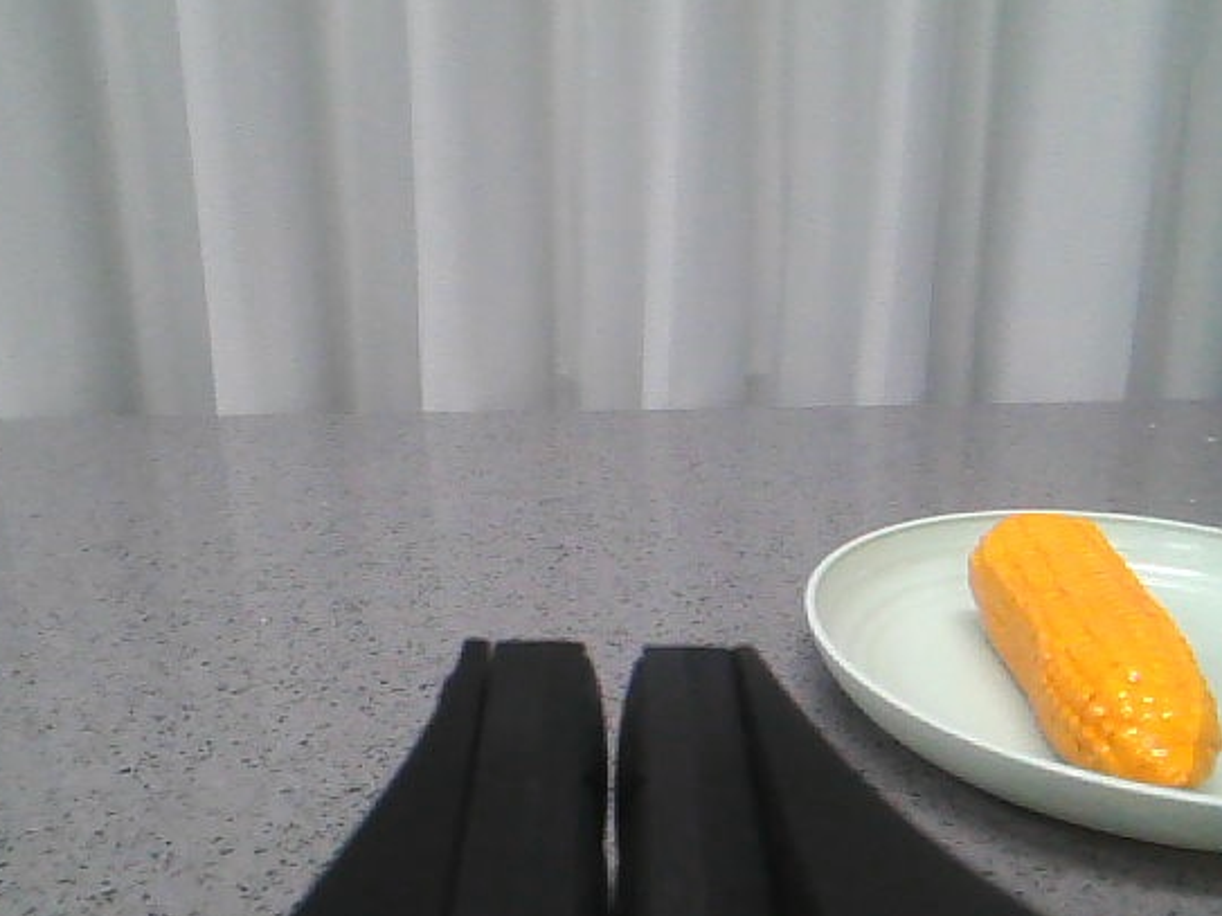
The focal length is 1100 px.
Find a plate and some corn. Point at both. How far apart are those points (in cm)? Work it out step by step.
Plate: at (892, 608), depth ≈ 39.3 cm
Corn: at (1097, 653), depth ≈ 30.8 cm
Offset across the image ≈ 3.5 cm
Depth offset = 39.3 − 30.8 = 8.5 cm
Total distance = √(offset across the image² + depth offset²) = √(3.5² + 8.5²) = 9.2 cm
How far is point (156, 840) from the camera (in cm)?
28.6
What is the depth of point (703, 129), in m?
0.680
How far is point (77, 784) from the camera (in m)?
0.312
